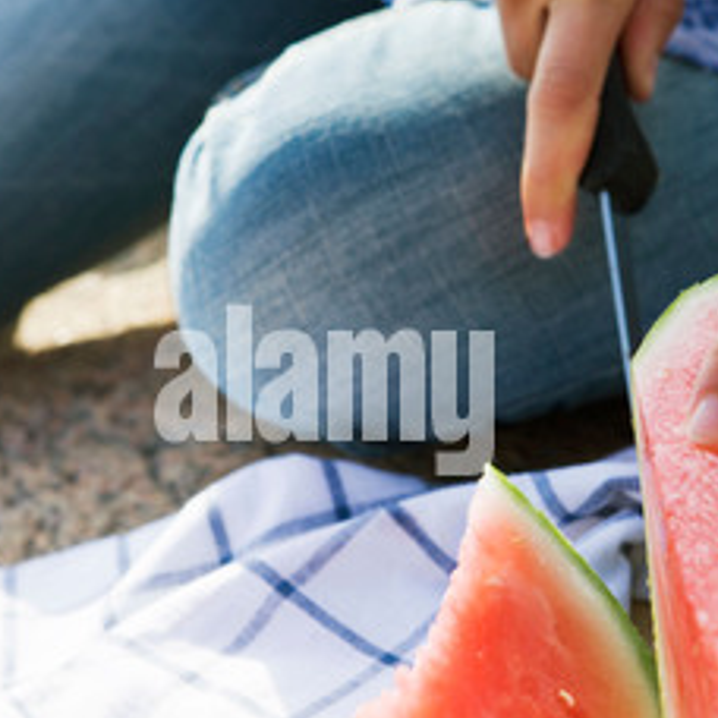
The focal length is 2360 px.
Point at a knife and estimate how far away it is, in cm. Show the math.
Position in the image: (621, 199)
Edges: (615, 55), (631, 407)
Size in pixels = √((631 − 615)² + (407 − 55)²) = 352 px
Real size ≈ 16.5 cm
Distance = focal length × real size / size in pixels = 2360 × 16.5 / 352 = 110.6 cm
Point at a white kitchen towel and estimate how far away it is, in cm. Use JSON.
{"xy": [190, 691], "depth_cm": 112.0}
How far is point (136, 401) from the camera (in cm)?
148.6
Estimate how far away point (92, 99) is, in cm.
148.5
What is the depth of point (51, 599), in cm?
125.6
